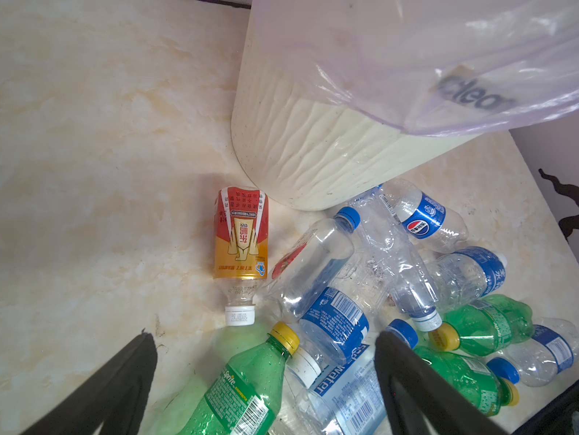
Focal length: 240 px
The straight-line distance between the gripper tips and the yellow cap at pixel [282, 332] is 16.8 centimetres.
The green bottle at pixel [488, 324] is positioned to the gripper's right.
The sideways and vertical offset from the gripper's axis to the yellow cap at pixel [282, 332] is 2.1 centimetres to the right and 12.8 centimetres down.
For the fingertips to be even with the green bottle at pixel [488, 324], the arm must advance 15.3 centimetres.
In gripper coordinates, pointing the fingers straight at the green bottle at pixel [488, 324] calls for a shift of 29.2 centimetres to the right and 17.8 centimetres down.
